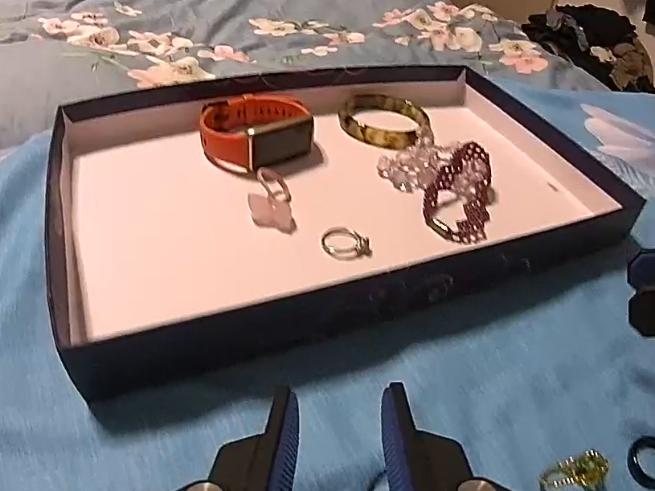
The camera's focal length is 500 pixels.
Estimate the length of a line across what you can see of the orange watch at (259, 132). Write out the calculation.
True span: about 6.2 cm
Endpoints: (201, 144), (312, 122)
Apparent span = sqrt((312 - 201)^2 + (144 - 122)^2) = 113 px
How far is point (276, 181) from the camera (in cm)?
25.9
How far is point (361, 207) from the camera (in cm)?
25.2
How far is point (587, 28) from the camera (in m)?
1.416
